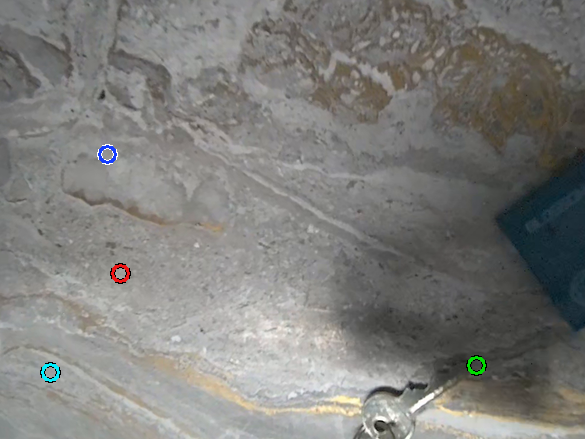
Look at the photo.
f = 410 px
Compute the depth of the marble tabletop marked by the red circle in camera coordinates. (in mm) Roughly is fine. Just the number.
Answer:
170
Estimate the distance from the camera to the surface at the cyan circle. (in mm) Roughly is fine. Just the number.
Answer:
192
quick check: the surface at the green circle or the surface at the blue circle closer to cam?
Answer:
surface at the green circle
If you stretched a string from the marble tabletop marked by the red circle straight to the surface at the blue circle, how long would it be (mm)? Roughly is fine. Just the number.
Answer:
42
